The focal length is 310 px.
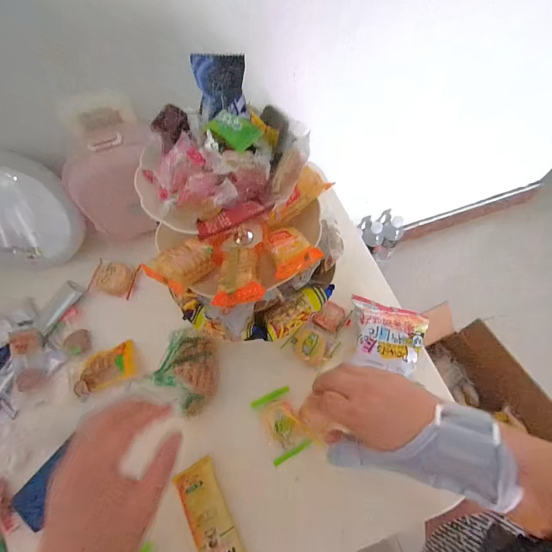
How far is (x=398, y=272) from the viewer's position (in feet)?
4.052

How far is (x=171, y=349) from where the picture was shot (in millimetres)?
395

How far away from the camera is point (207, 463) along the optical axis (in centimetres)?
37.1

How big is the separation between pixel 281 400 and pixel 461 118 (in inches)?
50.27

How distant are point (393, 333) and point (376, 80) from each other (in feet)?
4.099

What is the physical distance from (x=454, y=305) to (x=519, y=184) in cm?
47.8

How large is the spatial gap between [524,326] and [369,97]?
3.421 ft

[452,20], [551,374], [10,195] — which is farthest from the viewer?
[452,20]

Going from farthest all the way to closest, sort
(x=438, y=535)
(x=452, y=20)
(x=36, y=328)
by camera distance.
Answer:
(x=452, y=20), (x=36, y=328), (x=438, y=535)

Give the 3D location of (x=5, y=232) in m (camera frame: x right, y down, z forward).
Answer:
(-0.581, -0.094, 0.660)

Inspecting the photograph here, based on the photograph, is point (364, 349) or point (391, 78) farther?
point (391, 78)

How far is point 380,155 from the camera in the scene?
1.336 m

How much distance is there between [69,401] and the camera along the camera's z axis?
1.371 ft

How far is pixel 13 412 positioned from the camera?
0.405 m

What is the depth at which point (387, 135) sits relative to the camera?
1.302 m

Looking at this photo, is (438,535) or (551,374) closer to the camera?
(438,535)

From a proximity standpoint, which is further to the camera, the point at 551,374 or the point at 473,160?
the point at 473,160

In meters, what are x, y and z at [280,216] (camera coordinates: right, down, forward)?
(0.005, -0.072, 0.369)

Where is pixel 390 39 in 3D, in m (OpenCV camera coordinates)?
(0.432, -0.892, 1.158)

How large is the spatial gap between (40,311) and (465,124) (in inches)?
56.71

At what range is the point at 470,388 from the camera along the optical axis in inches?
29.62

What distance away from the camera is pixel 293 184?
0.247m

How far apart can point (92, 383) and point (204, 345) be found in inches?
6.19
